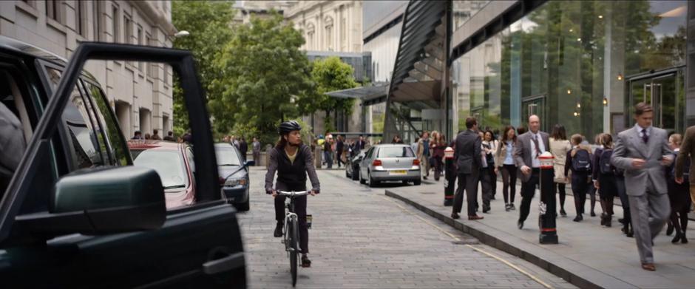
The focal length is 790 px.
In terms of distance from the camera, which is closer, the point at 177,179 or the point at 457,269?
the point at 177,179

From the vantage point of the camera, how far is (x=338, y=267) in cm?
870

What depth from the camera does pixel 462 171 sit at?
1307 centimetres

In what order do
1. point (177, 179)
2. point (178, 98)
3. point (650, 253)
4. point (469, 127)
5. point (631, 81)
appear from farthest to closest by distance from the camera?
point (631, 81)
point (469, 127)
point (650, 253)
point (177, 179)
point (178, 98)

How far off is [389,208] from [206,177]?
47.9ft

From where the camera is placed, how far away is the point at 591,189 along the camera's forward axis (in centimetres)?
1363

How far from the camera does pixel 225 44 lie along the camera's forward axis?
6156 centimetres

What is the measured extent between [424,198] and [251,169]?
25550 mm

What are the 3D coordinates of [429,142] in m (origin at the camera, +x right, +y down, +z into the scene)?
(3.19, -0.09, 30.61)

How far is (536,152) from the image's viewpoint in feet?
39.8

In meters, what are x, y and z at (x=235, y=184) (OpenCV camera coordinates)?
(-2.23, 0.80, 15.63)

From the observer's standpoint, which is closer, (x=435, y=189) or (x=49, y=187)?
(x=49, y=187)

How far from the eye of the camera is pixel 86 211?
1816mm

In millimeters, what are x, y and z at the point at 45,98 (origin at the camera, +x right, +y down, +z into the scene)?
(-934, -142, 2428)

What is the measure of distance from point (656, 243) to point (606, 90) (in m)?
9.37

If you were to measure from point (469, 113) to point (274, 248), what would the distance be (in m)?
22.8

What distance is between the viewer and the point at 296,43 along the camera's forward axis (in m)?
56.7

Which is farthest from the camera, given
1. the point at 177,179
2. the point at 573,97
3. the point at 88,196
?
the point at 573,97

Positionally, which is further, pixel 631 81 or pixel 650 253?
pixel 631 81

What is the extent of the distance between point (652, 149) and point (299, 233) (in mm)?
3760

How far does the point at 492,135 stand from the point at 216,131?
34522 mm

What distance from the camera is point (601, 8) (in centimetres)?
1939

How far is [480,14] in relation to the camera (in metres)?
29.8
